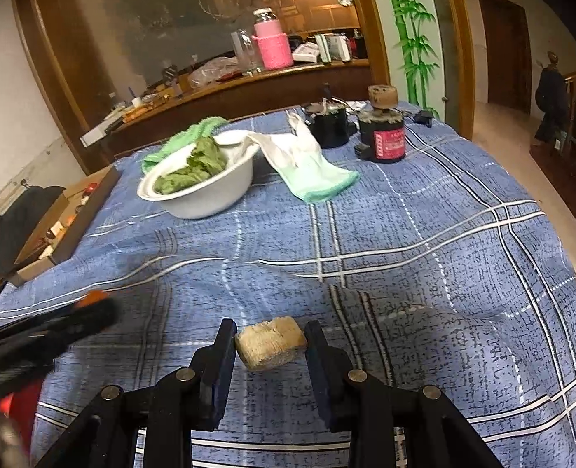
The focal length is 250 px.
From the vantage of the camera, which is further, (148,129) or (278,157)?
(148,129)

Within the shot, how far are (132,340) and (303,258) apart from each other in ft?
0.516

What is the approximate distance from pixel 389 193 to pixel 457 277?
0.111 m

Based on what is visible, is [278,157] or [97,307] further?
[278,157]

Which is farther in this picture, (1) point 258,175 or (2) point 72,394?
(1) point 258,175

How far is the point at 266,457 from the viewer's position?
0.309 ft

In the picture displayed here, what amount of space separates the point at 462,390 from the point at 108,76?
4.950 ft

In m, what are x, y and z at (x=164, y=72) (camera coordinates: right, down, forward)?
(-0.374, -0.532, 0.617)

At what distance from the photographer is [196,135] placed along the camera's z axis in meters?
0.440

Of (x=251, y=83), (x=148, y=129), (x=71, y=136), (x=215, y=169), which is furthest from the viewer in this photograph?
(x=71, y=136)

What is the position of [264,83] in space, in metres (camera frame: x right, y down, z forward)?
(-0.054, -0.404, 0.588)

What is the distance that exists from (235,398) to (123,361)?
0.104 m

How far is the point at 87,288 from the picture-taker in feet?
0.736

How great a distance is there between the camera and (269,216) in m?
0.232

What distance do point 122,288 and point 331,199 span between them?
0.739 ft

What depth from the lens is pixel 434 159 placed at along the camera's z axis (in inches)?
9.66

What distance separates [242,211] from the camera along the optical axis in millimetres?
238

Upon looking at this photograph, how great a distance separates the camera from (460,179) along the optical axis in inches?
8.10

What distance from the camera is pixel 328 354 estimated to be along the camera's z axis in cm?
8.4

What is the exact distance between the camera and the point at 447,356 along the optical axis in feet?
0.323

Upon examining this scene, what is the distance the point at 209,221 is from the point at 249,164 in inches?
2.77

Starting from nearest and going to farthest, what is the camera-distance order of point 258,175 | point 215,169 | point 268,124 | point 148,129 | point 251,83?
point 215,169, point 258,175, point 268,124, point 251,83, point 148,129

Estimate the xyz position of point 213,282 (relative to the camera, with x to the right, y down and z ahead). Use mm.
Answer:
(-54, 35, 174)
